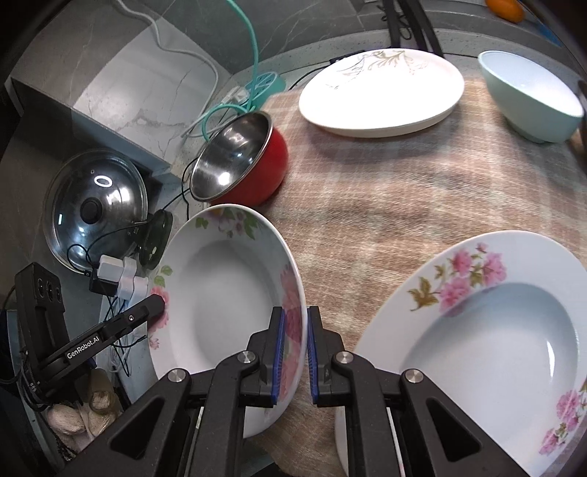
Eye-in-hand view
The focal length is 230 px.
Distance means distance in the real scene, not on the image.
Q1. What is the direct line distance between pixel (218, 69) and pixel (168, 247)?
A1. In the real scene, pixel (218, 69) and pixel (168, 247) are separated by 0.501 metres, point to point.

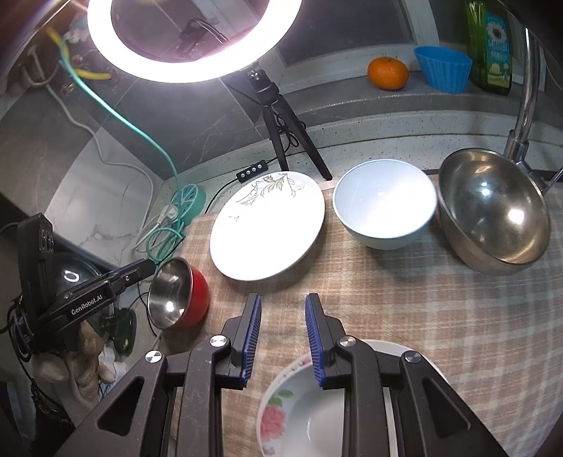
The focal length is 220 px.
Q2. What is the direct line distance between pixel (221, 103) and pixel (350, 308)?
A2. In the real scene, pixel (221, 103) and pixel (350, 308) are separated by 0.402 metres, point to point.

